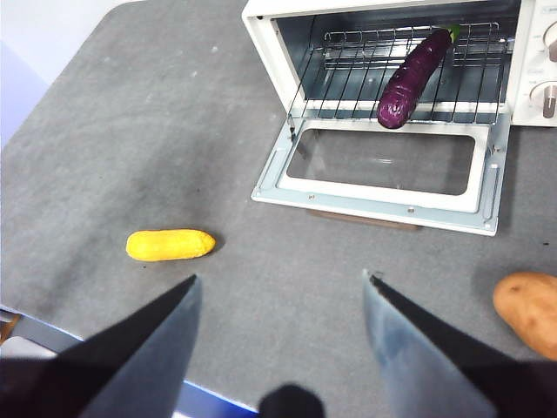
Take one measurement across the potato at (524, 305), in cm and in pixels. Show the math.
Real size ≈ 6.4 cm
Edge pixels: (524, 272), (524, 343)
Size in the image = 343 − 272 = 71 px
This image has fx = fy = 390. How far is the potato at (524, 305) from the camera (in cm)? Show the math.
Depth = focal length × real size / size in the image = 390 × 6.4 / 71 = 35.2 cm
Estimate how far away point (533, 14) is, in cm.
34.1
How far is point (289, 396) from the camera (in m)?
0.420
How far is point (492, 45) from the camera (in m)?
0.519
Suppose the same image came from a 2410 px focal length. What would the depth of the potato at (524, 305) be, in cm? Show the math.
Depth = focal length × real size / size in the image = 2410 × 6.4 / 71 = 217.2 cm
